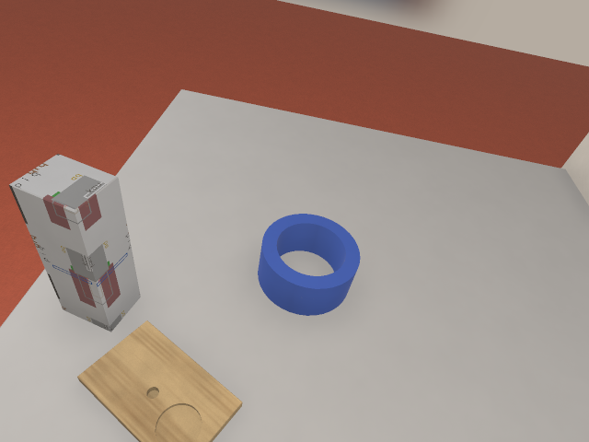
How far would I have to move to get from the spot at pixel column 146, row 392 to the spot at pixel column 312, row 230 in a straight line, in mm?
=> 236
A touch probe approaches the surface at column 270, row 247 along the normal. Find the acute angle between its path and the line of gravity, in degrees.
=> 0
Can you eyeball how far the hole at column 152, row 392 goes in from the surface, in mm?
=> 7
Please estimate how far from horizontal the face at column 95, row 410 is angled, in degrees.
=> 0
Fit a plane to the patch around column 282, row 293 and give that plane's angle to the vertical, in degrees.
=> 0
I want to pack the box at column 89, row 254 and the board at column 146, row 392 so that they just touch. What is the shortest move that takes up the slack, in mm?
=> 19
